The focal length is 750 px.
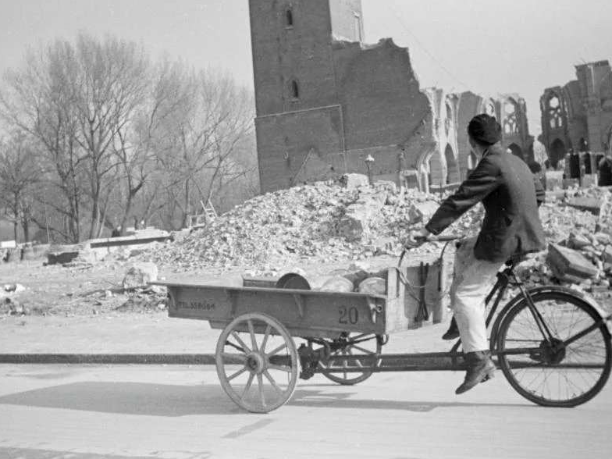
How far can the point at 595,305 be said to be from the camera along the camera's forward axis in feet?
15.4

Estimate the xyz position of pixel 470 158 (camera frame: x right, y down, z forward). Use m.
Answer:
(14.14, -6.15, 65.03)

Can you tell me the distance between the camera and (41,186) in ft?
186

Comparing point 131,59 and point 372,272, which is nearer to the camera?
point 372,272

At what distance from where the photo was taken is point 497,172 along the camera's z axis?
16.1 feet

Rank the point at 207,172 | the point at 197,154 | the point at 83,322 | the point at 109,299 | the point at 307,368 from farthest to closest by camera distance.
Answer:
the point at 207,172
the point at 197,154
the point at 109,299
the point at 83,322
the point at 307,368

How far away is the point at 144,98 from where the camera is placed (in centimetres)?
4873

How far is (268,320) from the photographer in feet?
17.8

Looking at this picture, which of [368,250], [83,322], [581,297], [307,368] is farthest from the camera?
[368,250]

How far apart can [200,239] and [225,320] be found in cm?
2449

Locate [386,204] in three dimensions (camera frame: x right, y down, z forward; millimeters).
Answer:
(3100, -986, 29266)

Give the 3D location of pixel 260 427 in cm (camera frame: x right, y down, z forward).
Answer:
(-31, 132, 505)

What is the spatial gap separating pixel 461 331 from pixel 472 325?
86 millimetres

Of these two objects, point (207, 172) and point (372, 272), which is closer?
point (372, 272)

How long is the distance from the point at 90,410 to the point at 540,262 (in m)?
8.78

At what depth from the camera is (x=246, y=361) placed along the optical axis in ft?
18.4

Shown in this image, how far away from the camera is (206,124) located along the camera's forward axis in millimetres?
57594

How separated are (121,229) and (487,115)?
47.1 meters

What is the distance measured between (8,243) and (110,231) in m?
9.65

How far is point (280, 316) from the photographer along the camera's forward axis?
551cm

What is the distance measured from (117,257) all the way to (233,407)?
31.5 meters

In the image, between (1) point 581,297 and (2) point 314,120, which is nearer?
(1) point 581,297

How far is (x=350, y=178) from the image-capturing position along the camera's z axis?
33482mm
